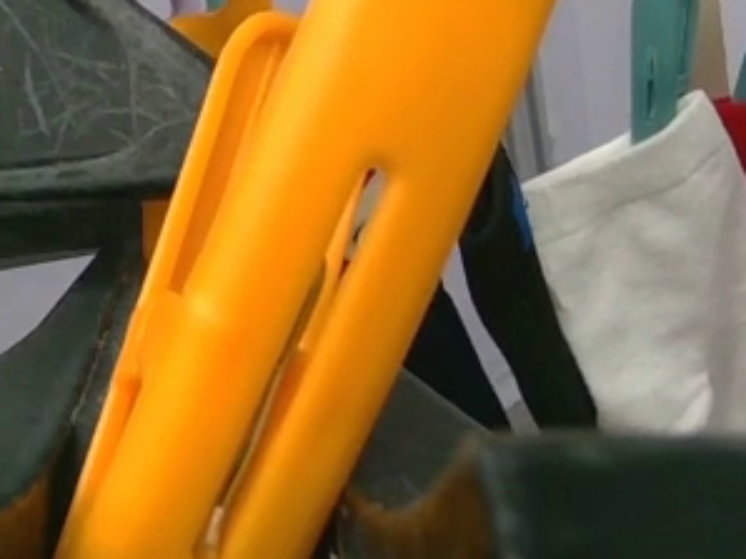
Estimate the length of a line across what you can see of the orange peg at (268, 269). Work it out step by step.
True size ≈ 1.8 cm
Edge pixels: (162, 228), (416, 328)
Size in the image = √((416 - 162)² + (328 - 228)²) = 273 px
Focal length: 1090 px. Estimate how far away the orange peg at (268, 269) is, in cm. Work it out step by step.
Depth = focal length · true size / size in the image = 1090 · 1.8 / 273 = 7.2 cm
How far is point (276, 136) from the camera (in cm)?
7.0
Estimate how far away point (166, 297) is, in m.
0.073
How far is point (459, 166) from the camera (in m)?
0.071
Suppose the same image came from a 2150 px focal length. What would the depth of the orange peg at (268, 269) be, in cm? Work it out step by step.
Depth = focal length · true size / size in the image = 2150 · 1.8 / 273 = 14.2 cm
